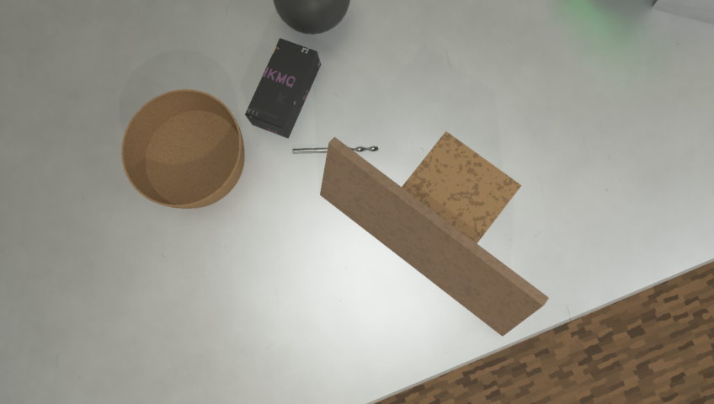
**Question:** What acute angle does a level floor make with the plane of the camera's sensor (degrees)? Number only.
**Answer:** 12

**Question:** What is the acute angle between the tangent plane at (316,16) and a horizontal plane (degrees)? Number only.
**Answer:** 63

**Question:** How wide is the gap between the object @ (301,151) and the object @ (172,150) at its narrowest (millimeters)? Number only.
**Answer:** 35

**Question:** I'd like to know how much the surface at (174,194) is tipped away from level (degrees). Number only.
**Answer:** 0

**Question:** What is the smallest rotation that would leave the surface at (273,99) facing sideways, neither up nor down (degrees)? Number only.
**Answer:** 90

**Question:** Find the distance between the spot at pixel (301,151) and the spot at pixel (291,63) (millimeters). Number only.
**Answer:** 64

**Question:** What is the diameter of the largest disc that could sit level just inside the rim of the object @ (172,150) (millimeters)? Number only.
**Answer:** 83

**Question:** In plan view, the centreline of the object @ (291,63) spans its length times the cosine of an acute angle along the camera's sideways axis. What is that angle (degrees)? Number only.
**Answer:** 68

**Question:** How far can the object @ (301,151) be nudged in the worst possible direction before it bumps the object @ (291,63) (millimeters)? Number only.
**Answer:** 9

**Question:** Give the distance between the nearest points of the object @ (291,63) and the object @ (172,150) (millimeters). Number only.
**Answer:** 7

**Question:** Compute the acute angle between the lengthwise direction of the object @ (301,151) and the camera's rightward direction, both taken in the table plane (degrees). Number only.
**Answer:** 1

